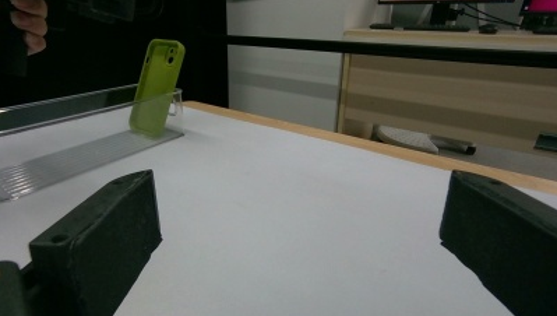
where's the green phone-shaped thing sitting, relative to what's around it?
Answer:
It is standing upright in the clear plastic tray on the white tabletop.
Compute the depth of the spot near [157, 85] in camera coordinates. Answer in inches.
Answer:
19.1
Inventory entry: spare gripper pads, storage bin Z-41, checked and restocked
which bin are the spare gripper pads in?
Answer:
bin Z-41
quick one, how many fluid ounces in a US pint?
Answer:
There are 16 US fluid ounces in a US pint.
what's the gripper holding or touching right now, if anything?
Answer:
nothing, the jaws are empty
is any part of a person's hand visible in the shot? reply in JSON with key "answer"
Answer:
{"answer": "yes"}
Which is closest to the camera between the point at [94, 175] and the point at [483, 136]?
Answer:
point at [94, 175]
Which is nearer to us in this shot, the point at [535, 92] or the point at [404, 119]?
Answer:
point at [535, 92]
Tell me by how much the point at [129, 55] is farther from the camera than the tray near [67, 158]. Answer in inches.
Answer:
30.5
